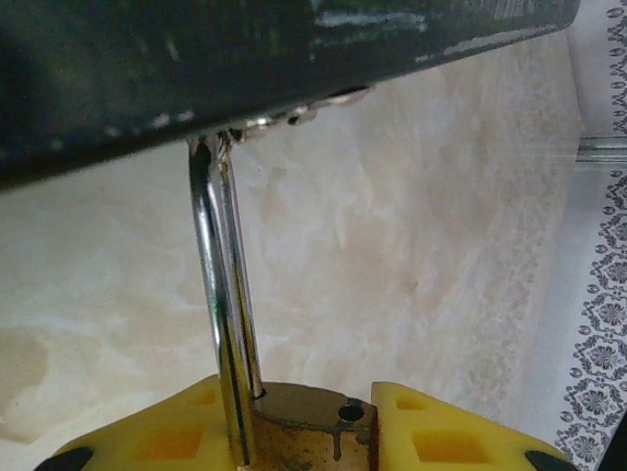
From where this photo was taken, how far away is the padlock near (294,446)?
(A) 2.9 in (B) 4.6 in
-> (A) 2.9 in
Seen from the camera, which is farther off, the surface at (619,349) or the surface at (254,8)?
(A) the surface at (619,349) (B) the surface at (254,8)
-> (A) the surface at (619,349)
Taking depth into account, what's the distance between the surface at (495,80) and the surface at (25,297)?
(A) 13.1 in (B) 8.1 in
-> (A) 13.1 in
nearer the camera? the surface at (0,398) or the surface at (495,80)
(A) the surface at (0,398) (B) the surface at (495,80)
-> (A) the surface at (0,398)
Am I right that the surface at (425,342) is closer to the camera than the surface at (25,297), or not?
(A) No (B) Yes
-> (A) No
